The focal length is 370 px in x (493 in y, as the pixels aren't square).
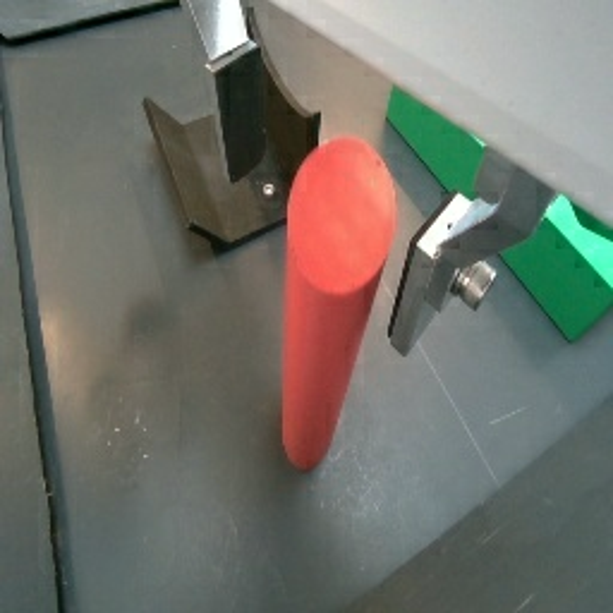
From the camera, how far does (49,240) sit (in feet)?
0.977

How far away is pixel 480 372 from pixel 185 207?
232mm

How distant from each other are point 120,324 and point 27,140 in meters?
0.190

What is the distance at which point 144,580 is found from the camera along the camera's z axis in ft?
0.679

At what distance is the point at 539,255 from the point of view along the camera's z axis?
281mm

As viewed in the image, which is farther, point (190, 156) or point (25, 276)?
point (190, 156)

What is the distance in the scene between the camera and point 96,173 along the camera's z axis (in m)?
0.330

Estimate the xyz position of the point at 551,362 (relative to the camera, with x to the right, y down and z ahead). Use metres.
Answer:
(0.188, 0.031, 0.276)

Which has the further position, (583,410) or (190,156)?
(190,156)

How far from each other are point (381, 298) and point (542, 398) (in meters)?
0.124

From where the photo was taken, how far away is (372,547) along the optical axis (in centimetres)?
22.0

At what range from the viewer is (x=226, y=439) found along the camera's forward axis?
241mm

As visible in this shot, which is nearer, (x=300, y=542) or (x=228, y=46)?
(x=228, y=46)

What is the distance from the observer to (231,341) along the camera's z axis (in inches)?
10.63

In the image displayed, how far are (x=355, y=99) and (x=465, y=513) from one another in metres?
0.309

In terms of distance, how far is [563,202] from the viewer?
27.5 centimetres

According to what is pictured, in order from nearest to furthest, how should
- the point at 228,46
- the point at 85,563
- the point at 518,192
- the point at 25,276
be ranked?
the point at 518,192
the point at 228,46
the point at 85,563
the point at 25,276

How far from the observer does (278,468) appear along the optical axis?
23.6cm

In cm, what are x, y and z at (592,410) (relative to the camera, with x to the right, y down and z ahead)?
(20.7, 5.5, 26.1)

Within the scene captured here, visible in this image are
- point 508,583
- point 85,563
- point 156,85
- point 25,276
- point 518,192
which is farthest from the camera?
point 156,85

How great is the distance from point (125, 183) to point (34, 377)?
14.2cm

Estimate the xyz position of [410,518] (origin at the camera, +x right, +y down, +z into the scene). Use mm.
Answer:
(68, 97, 227)

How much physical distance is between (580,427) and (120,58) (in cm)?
48.6
